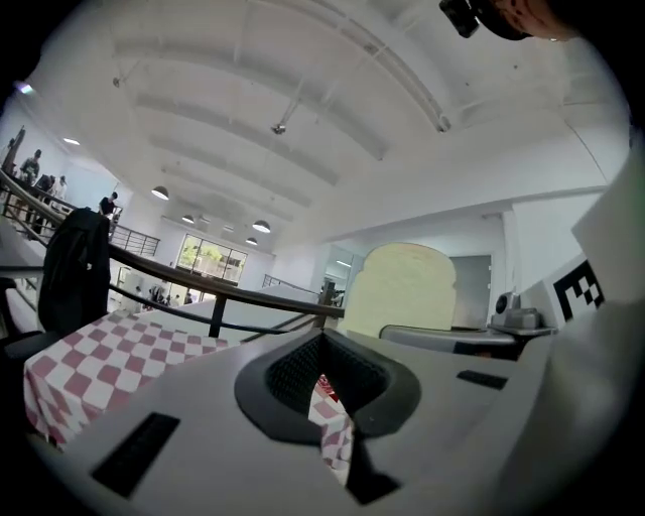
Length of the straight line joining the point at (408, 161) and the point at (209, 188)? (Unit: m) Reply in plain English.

Somewhere around 5.46 m.

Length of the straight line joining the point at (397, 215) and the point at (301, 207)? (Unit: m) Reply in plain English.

Somewhere around 3.25 m.

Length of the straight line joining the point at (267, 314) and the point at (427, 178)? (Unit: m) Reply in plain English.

Somewhere around 2.85 m.

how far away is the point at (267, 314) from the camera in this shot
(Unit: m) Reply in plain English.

Roughly 2.10 m.

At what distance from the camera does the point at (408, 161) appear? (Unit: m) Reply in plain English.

Approximately 1.82 m.

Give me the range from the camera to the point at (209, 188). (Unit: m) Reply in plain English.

Estimated at 4.04 m.

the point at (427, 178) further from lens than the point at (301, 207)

no

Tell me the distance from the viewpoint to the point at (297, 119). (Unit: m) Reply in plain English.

2.02 m or so.

